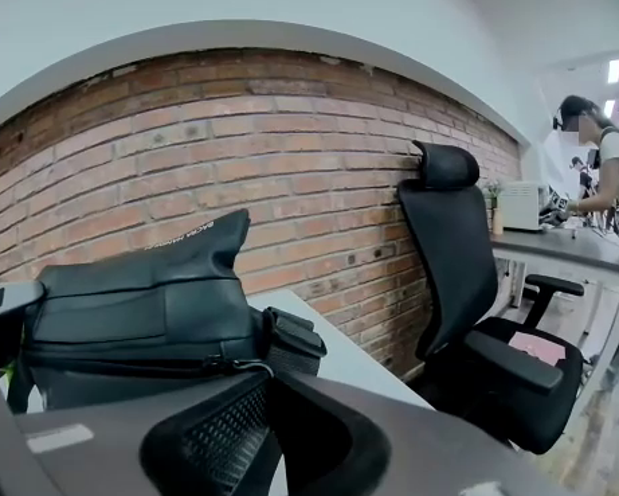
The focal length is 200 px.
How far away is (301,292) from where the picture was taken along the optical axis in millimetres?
564

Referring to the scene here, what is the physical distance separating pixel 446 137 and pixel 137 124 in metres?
1.136

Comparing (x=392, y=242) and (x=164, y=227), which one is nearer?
(x=164, y=227)

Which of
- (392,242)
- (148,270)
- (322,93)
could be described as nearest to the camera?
(148,270)

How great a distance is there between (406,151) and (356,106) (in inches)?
9.45

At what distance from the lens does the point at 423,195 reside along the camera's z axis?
0.600 m

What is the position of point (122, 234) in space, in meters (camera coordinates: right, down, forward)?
(-0.433, -0.045, 0.360)

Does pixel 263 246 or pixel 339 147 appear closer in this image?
pixel 263 246

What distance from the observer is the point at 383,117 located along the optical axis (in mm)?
646

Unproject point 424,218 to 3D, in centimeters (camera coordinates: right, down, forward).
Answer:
(34.7, -9.3, 58.6)

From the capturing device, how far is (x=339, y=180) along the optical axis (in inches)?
23.13

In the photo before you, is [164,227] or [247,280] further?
[247,280]

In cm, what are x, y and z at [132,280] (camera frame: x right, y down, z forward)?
(-13.3, 2.1, 11.7)

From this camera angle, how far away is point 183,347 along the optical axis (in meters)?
0.096

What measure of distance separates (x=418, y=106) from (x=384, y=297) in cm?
76.7

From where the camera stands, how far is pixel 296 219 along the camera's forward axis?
21.33 inches

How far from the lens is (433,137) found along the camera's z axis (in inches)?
30.14

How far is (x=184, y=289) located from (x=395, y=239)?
0.699 m

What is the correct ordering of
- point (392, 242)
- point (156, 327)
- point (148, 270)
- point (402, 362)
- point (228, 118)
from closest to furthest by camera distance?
point (156, 327), point (148, 270), point (228, 118), point (392, 242), point (402, 362)

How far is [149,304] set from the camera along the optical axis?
0.347ft

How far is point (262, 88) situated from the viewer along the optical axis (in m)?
0.474

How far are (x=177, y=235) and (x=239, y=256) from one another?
0.522 feet

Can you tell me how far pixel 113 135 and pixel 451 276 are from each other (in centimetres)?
102.1
